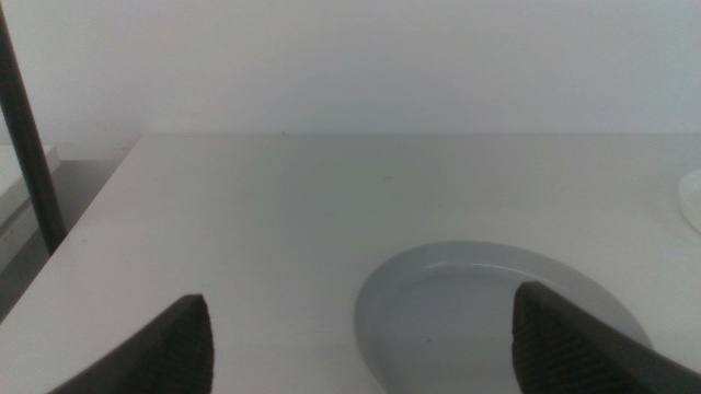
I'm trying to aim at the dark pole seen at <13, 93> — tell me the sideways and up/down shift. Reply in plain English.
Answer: I'd say 246 millimetres to the left and 8 millimetres up.
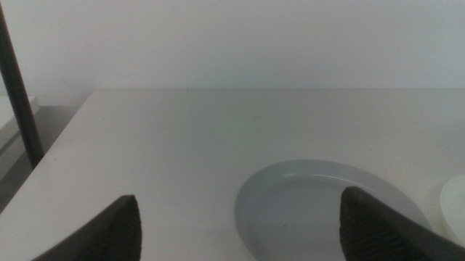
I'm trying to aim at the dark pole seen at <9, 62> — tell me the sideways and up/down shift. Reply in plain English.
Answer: I'd say 246 millimetres to the left and 7 millimetres up.
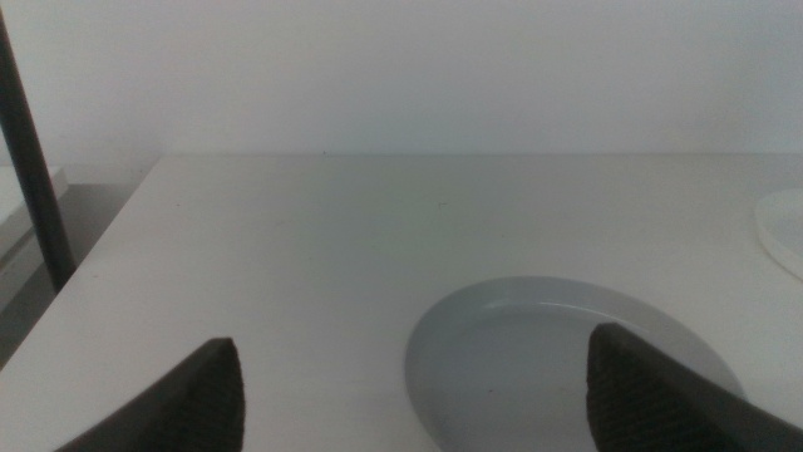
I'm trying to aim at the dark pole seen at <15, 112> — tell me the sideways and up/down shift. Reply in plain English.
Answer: I'd say 246 millimetres to the left and 5 millimetres up.
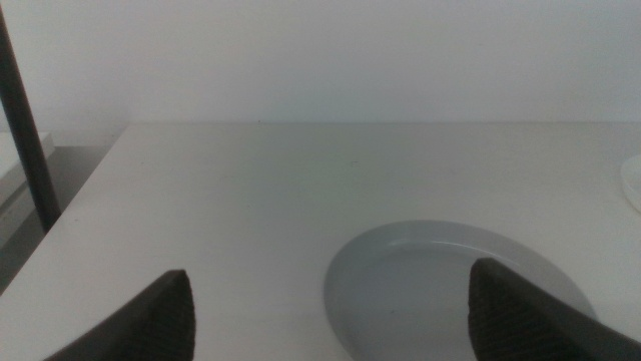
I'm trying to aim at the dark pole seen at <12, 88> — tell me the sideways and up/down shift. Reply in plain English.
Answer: I'd say 246 millimetres to the left and 6 millimetres up.
